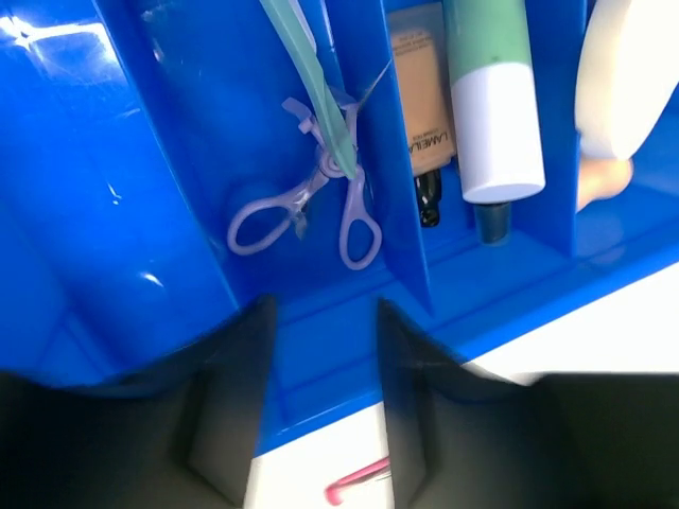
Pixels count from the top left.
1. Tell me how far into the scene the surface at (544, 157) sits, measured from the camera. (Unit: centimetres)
20.5 centimetres from the camera.
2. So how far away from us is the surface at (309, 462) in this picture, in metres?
It's roughly 0.312 metres from the lens.
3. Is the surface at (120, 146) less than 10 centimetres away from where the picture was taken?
no
